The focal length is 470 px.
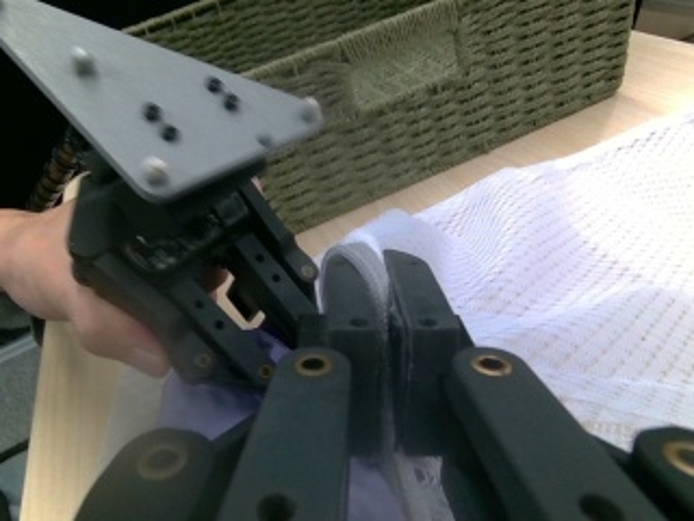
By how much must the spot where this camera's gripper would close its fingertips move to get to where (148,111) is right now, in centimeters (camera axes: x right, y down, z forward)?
(-5.7, -4.6, 0.9)

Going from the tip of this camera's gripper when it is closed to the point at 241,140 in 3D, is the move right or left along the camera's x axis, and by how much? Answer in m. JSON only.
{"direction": "left", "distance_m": 0.035}

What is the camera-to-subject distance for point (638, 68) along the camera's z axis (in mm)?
417

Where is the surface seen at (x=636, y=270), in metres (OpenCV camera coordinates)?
(0.157, 0.005, 0.260)

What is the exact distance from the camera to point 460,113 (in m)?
0.349

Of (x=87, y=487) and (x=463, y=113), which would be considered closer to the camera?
(x=87, y=487)

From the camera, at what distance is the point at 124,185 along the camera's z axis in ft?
0.510

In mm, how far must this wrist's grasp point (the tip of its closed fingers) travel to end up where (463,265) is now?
192

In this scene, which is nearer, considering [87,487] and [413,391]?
[413,391]

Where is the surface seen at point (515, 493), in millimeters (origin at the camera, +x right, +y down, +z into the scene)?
(18, 25, 50)

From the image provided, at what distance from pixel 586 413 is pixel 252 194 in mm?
174

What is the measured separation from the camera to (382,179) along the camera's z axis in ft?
1.165

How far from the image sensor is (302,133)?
14.2 cm

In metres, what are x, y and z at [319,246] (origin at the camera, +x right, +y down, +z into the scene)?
(-0.020, -0.010, 0.341)

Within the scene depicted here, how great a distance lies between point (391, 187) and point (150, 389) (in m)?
0.218

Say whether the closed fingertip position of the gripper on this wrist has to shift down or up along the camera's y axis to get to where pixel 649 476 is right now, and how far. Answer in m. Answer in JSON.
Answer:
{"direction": "down", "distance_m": 0.018}

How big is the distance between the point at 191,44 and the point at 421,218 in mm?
318

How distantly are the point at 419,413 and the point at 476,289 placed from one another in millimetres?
206

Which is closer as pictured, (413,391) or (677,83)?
(413,391)

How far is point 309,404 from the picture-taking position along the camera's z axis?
0.061 meters

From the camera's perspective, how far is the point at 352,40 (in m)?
0.294

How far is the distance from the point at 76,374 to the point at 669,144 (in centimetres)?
42.7

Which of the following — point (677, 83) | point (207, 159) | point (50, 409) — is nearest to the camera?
point (207, 159)

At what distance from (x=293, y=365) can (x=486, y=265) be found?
23.7cm

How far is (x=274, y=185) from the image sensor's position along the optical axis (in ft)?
1.075

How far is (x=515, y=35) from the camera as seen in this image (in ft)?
1.087

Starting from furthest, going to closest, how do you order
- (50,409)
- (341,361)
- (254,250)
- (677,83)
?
(677,83) > (50,409) > (254,250) > (341,361)
